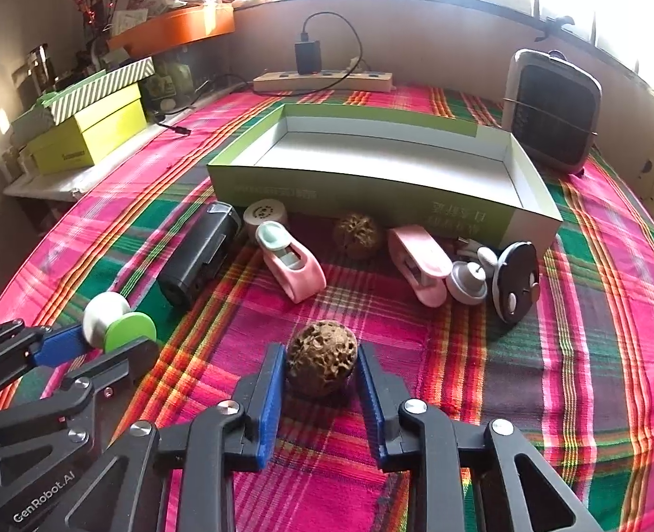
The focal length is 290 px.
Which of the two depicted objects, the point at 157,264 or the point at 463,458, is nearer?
the point at 463,458

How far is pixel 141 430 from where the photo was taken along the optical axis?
0.060 metres

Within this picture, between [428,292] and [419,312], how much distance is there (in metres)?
0.011

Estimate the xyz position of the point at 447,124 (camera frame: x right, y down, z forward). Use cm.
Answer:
(11.9, -13.9, 24.7)

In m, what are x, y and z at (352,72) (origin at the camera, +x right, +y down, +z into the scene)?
(0.048, -0.354, 0.451)

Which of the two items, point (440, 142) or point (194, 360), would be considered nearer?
point (194, 360)

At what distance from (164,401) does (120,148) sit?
0.457 m

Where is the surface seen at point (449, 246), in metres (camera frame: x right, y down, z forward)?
(0.077, -0.013, 0.173)

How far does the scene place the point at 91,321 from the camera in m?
0.112

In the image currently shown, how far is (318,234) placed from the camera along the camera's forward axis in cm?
18.6

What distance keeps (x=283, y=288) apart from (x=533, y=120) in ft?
1.046

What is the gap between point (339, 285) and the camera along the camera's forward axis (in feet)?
0.518

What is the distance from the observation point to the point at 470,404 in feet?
0.356

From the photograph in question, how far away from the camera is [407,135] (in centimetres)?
26.8

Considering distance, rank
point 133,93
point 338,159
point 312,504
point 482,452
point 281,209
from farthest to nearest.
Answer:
point 133,93 → point 338,159 → point 281,209 → point 312,504 → point 482,452

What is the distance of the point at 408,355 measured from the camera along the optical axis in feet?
0.419

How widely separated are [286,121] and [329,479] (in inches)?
12.41

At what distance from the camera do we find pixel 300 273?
139 mm

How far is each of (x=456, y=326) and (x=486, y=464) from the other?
0.278ft

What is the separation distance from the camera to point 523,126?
0.249 m

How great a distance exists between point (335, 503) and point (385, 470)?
1.66 inches

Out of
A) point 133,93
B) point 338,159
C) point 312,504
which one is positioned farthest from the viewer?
point 133,93

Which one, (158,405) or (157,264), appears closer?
(158,405)
